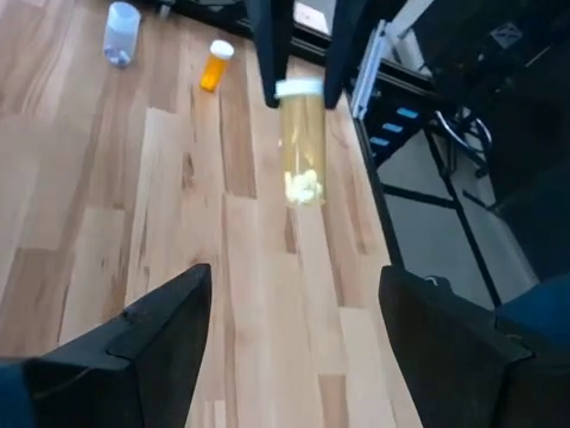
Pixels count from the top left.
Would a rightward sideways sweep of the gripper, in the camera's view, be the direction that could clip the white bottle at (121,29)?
No.
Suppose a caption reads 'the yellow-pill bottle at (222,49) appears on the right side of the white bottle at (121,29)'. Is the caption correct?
Yes.
